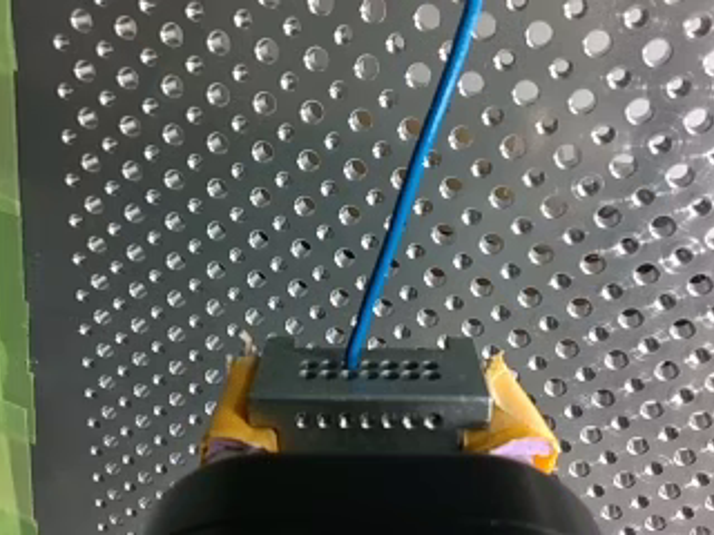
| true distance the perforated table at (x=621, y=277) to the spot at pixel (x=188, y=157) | 186 mm |
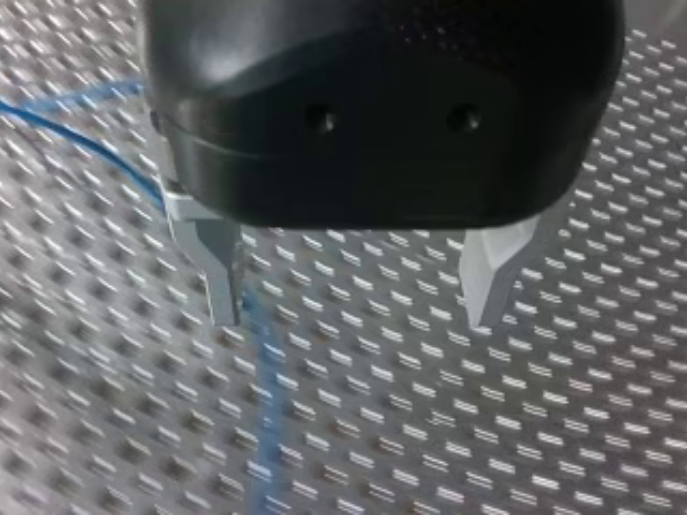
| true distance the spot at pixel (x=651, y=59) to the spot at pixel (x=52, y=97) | 359 mm |
